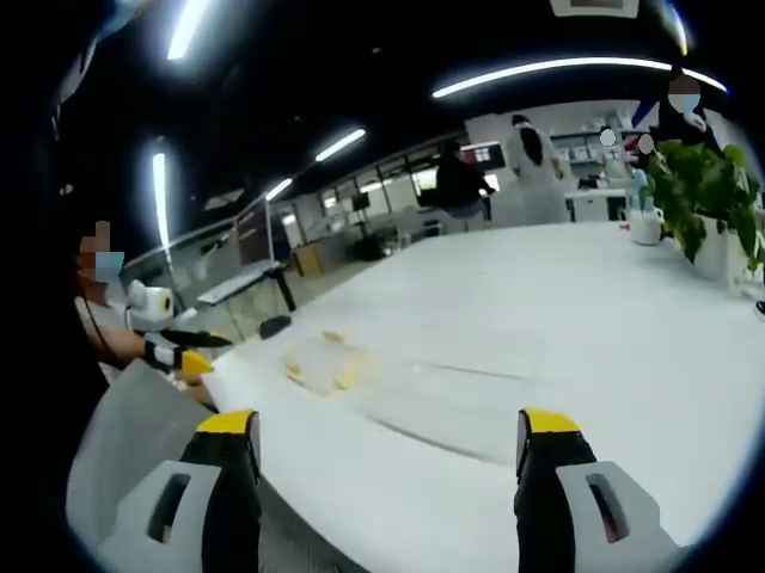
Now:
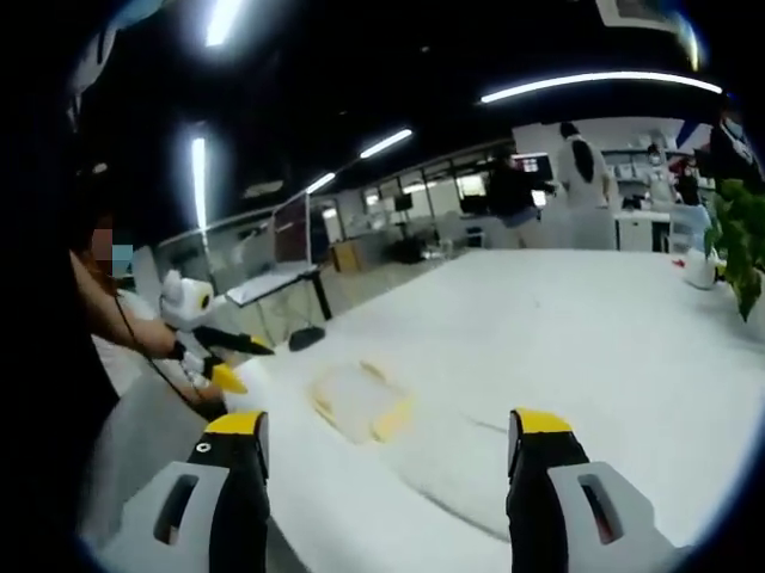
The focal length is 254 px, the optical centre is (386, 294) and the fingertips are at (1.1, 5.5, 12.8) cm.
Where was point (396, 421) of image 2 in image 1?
[359, 373]
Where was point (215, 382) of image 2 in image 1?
[186, 368]
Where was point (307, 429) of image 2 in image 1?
[279, 391]
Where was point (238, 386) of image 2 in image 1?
[209, 366]
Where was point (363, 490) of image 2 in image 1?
[332, 428]
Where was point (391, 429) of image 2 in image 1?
[354, 379]
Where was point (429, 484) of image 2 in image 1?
[390, 416]
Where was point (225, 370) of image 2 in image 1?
[194, 355]
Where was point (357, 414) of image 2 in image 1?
[324, 373]
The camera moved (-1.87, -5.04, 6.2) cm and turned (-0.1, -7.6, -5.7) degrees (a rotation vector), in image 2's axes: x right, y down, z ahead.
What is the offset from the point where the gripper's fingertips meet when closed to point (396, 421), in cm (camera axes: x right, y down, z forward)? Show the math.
Match in image 1: (359, 373)
Lens distortion: too large to triangulate
Estimated depth ≈ 29.2 cm
Right of the camera ≈ 1.2 cm
Down from the camera ≈ 16.1 cm
From the fingertips = (right, down, depth) − fingertips = (1.2, 16.1, 29.2) − (1.1, 5.5, 12.8) = (0.1, 10.6, 16.4) cm
Between the fingers? no
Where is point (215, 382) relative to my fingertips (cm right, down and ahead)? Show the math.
Match in image 1: (186, 368)
Lens distortion: too large to triangulate
Estimated depth ≈ 25.2 cm
Right of the camera ≈ -21.4 cm
Down from the camera ≈ 11.1 cm
From the fingertips = (right, down, depth) − fingertips = (-21.4, 11.1, 25.2) − (1.1, 5.5, 12.8) = (-22.5, 5.6, 12.4) cm
Between the fingers? no
